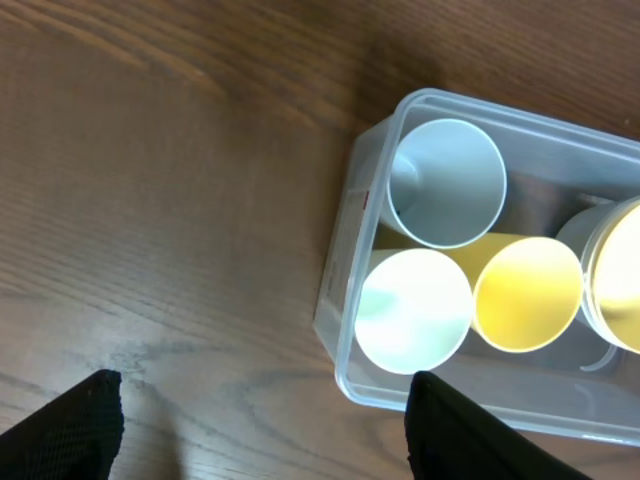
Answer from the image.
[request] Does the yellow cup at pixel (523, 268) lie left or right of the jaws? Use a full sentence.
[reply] To reach the yellow cup at pixel (523, 268), the hand has to go right.
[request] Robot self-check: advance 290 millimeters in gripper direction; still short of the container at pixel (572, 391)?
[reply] Nope
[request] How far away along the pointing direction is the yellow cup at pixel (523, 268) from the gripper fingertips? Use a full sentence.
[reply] The axial distance from the jaws to the yellow cup at pixel (523, 268) is 174 millimeters.
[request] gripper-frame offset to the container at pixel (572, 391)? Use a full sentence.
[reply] The fingertips will meet the container at pixel (572, 391) after a gripper-frame move of 273 millimeters right, 211 millimeters down and 209 millimeters forward.
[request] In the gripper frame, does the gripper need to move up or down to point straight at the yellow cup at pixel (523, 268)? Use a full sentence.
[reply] In the tool frame, pointing straight at the yellow cup at pixel (523, 268) requires the gripper to move down.
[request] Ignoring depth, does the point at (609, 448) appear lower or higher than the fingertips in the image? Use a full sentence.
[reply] In the image, the point at (609, 448) appears lower than the fingertips.
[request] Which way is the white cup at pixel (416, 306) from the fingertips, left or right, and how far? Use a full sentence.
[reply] The left/right displacement of the white cup at pixel (416, 306) relative to the tool tip is 96 millimeters right.
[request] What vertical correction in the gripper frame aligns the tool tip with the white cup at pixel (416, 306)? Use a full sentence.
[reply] The gripper's vertical error to the white cup at pixel (416, 306), expressed in its own frame, is 81 millimeters down.
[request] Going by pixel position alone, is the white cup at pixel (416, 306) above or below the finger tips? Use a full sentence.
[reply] The white cup at pixel (416, 306) appears above the finger tips in the image.
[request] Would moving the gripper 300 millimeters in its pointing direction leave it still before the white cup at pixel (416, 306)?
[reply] Nope
